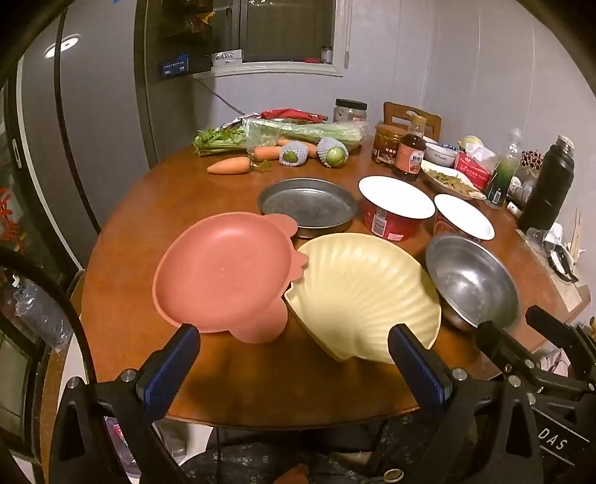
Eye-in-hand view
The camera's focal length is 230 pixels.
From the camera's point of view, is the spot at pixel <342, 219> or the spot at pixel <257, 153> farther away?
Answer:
The spot at pixel <257, 153>
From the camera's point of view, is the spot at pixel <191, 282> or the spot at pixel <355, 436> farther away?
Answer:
The spot at pixel <355, 436>
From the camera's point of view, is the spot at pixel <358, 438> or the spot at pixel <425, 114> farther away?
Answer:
The spot at pixel <425, 114>
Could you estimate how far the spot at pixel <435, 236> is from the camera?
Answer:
9.1 inches
